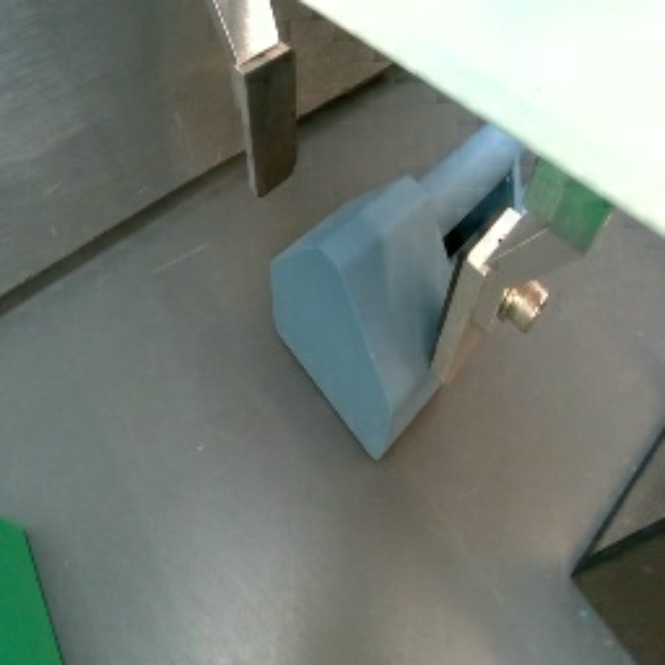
Operator: pixel (50, 396) further from lens than pixel (505, 624)
Yes or no?
Robot: yes
Operator: Say the depth of pixel (385, 416).
Robot: The depth is 13.3 cm.
Operator: Find the real distance, not the image one, between pixel (45, 396) and pixel (50, 396).
Robot: It's about 0.2 cm.
Operator: does pixel (172, 302) sit closer to the lens than pixel (32, 481) does
Yes or no?
Robot: no
Operator: Is it the case that pixel (45, 396) lies farther from the camera than pixel (175, 533)? Yes or no?
Robot: yes
